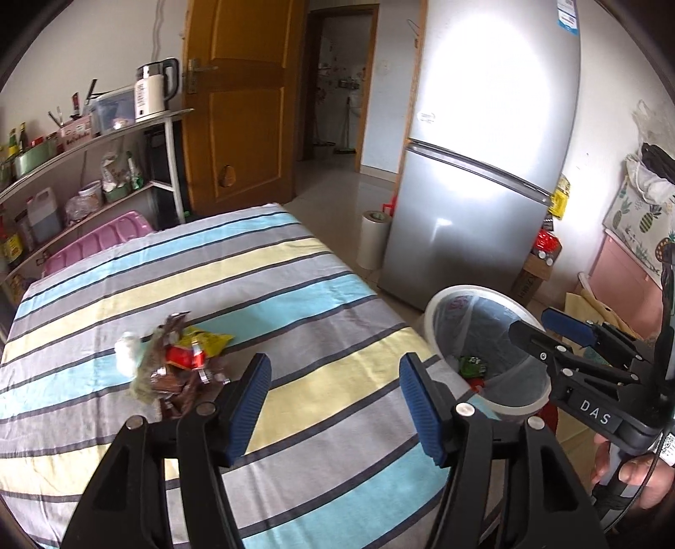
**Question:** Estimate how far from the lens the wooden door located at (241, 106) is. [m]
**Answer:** 1.019 metres.

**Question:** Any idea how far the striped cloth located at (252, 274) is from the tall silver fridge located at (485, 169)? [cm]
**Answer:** 68.4 centimetres.

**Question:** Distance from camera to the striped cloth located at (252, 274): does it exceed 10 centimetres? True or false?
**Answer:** True.

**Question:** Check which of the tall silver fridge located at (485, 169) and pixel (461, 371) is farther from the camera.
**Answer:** The tall silver fridge located at (485, 169).

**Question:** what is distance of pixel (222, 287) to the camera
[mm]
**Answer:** 290 millimetres.

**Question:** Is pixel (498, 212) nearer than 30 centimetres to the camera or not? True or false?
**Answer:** False.

